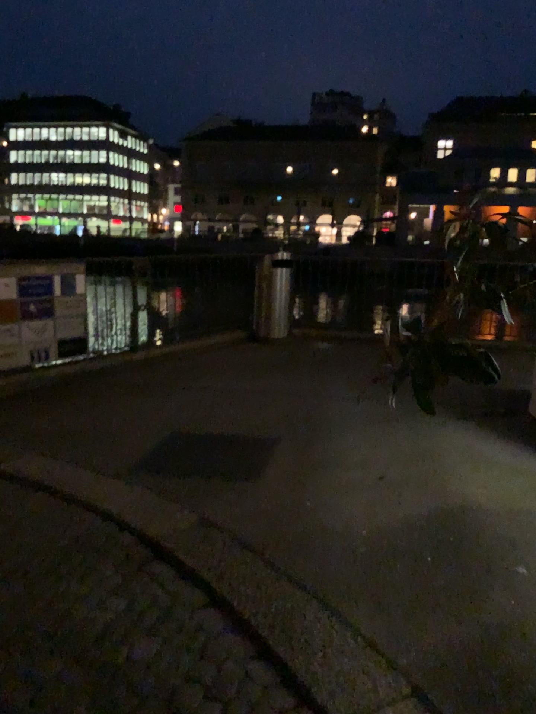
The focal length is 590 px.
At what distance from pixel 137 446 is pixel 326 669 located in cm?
238

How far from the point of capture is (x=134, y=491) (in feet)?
11.0

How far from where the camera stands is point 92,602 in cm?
232

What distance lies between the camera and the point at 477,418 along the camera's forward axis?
178 inches

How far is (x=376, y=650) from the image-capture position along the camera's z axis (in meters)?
2.04

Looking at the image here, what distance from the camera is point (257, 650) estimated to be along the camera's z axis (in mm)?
2066

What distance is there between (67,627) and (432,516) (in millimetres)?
1791

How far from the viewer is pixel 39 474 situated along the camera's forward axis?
3.59 metres

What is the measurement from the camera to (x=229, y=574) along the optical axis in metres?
2.53

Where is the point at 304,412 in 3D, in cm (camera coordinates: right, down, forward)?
(30, 52, 481)

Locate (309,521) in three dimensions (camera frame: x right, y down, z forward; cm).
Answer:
(22, 87, 298)

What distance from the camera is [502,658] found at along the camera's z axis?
198 cm

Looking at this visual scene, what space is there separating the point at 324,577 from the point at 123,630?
83 centimetres

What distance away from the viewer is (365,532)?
9.37ft

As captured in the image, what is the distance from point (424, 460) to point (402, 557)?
1219mm

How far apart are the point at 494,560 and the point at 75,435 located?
291 centimetres

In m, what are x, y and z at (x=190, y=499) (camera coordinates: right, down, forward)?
(-0.42, 0.82, 3.24)
